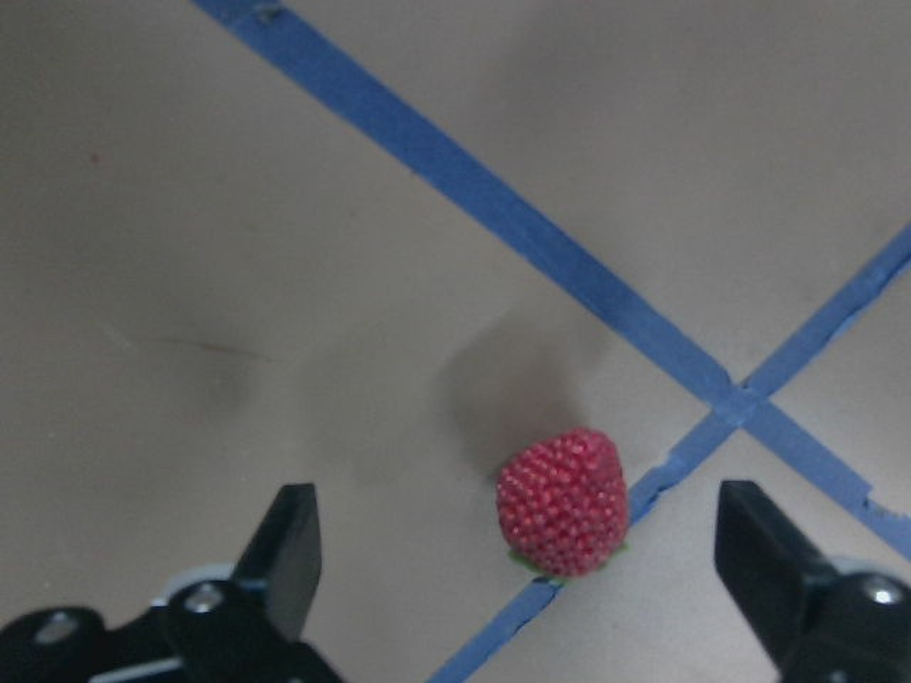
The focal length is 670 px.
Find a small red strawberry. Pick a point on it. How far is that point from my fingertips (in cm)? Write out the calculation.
Where the fingertips would meet: at (514, 501), depth ≈ 15.9 cm
Small red strawberry: at (561, 490), depth ≈ 14.3 cm
Ahead = object depth − fingertip depth = 14.3 − 15.9 = -1.6 cm
Right of the fingertips ≈ 0.9 cm
Down from the fingertips ≈ -0.6 cm
Distance = √(ahead² + right² + down²) = √((-1.6)² + 0.9² + (-0.6)²) = 1.9 cm
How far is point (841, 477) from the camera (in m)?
0.183
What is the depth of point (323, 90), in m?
0.128
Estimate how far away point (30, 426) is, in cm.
15.0
